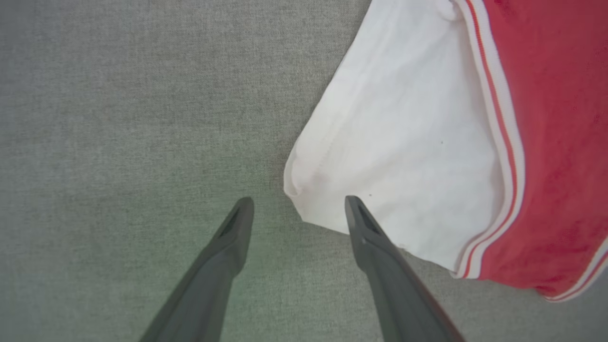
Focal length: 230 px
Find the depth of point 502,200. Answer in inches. 5.4 inches
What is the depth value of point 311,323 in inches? 5.2 inches
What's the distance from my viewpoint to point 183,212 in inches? 4.9 inches
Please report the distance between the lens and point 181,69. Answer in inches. 5.0 inches
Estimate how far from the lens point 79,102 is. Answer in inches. 4.9 inches
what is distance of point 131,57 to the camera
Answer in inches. 5.0 inches
